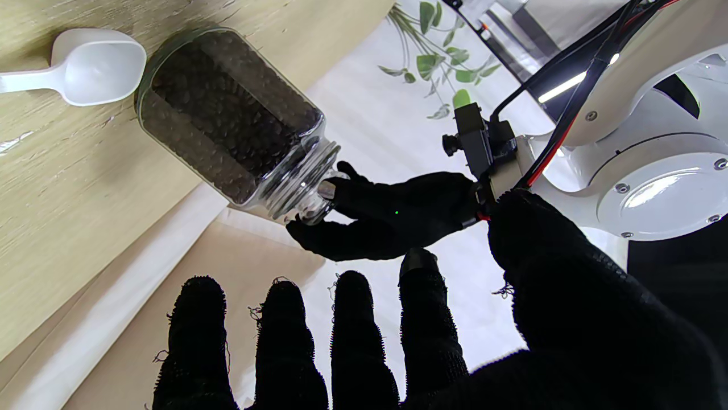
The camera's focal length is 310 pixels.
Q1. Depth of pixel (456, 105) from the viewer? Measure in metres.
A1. roughly 0.999m

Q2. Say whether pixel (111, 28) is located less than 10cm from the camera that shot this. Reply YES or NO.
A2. NO

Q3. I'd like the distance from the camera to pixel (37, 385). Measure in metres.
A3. roughly 0.407m

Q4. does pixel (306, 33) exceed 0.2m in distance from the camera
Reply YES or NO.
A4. YES

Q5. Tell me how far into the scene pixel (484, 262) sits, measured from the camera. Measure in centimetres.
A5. roughly 79.8cm

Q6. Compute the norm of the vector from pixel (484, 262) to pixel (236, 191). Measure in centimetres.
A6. roughly 70.4cm

